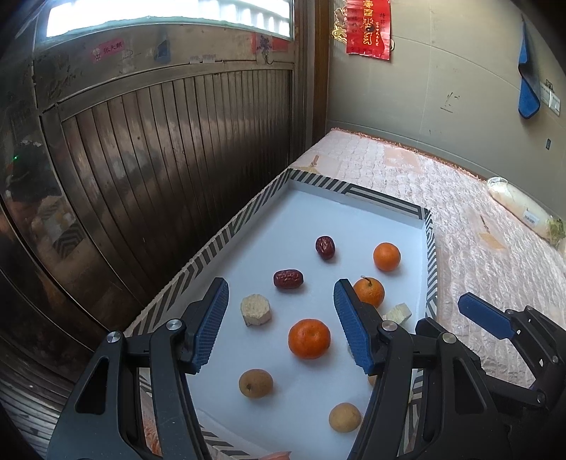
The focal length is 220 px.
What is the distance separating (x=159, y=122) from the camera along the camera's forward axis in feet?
0.794

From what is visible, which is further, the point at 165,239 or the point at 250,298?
the point at 165,239

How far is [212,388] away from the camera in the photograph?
13.7cm

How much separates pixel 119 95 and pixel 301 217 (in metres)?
0.287

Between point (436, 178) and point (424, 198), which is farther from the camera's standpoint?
point (436, 178)

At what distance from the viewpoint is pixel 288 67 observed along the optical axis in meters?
0.475

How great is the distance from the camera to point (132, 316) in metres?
0.270

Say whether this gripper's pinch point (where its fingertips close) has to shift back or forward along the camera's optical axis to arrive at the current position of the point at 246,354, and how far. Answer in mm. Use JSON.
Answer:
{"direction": "forward", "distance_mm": 31}

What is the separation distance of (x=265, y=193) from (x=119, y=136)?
0.681ft

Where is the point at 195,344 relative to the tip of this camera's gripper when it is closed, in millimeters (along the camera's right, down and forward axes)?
(-31, 7, -63)

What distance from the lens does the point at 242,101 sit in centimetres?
39.1

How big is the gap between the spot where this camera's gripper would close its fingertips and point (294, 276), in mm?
75

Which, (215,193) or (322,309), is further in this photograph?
(215,193)

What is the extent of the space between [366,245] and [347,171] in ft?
0.666

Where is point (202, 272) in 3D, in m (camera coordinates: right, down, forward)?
(-0.077, 0.041, 0.203)

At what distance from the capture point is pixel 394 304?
7.55 inches

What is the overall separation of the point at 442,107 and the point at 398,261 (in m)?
0.732

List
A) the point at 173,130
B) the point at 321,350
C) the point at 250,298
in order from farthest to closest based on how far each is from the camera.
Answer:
the point at 173,130
the point at 250,298
the point at 321,350

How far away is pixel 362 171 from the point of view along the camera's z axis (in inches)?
15.87

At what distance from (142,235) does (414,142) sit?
2.890ft

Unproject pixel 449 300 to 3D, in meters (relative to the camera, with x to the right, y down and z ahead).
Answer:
(0.196, 0.080, 0.186)

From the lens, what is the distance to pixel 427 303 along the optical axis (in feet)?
0.549

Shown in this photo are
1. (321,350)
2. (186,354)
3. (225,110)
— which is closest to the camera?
(186,354)

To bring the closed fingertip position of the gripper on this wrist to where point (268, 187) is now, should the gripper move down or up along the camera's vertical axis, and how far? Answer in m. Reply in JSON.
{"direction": "up", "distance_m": 0.092}

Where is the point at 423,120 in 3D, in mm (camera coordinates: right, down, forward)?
(528, -407, 595)

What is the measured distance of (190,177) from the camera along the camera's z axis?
338 millimetres

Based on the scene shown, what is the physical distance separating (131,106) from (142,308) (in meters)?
0.301
